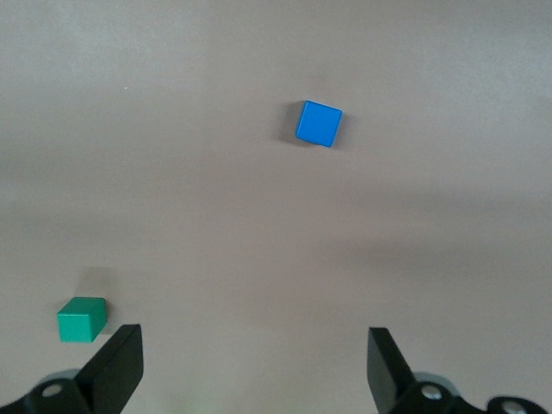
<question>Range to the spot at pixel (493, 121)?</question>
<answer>21.2 inches</answer>
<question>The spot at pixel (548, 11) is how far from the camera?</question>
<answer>19.6 inches</answer>
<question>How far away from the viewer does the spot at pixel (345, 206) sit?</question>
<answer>22.6 inches</answer>
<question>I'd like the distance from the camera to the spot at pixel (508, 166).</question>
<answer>21.9 inches</answer>
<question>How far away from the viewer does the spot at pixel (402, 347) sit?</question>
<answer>25.3 inches</answer>
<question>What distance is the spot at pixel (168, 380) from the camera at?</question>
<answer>26.0 inches</answer>
